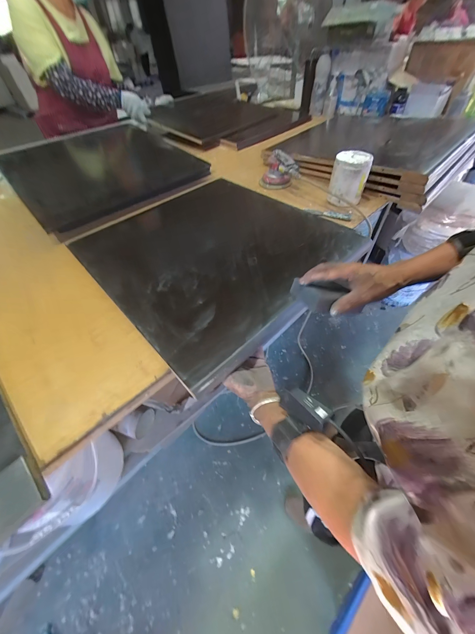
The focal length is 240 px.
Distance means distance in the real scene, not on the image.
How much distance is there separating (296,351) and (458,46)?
1.542m

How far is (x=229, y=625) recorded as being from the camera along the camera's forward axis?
0.724 metres

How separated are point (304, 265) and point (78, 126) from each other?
4.558 ft

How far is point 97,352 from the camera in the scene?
44.6 centimetres

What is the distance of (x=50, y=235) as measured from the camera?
26.01 inches

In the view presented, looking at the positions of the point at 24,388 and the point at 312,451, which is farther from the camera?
the point at 24,388

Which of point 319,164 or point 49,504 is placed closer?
point 49,504

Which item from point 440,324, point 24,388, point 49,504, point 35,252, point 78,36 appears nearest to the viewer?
point 440,324

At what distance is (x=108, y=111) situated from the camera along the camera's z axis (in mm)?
1121

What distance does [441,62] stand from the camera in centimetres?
109.6

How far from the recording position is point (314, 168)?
807 mm

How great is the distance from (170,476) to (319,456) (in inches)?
36.33

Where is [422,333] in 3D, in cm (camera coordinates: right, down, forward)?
(16.9, 1.5, 21.8)

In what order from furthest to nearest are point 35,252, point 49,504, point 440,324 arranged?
1. point 35,252
2. point 49,504
3. point 440,324

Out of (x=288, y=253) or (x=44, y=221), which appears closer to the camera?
(x=288, y=253)

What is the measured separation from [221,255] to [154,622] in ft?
3.668

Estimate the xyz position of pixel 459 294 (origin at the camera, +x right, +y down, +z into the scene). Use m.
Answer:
(0.198, -0.020, 0.214)

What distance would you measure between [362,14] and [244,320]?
5.132 feet

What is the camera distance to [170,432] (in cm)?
83.9

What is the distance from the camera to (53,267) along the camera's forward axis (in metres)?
0.608

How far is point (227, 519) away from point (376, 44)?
219.1 centimetres

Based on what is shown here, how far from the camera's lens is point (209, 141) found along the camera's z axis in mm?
1085

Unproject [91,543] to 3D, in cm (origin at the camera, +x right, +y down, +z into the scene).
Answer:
(-52.6, 81.5, 86.2)
